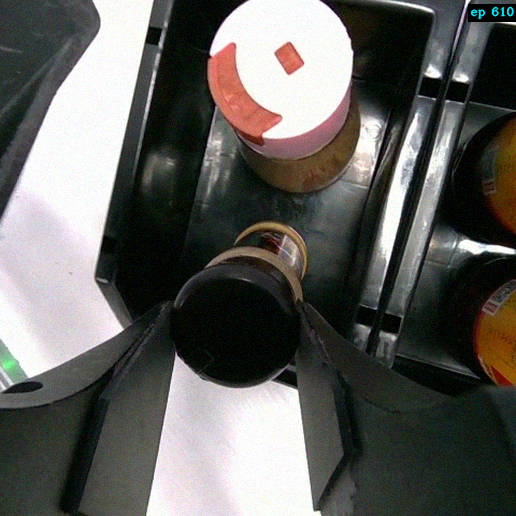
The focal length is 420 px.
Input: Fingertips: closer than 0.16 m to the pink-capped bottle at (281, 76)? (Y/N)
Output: Y.
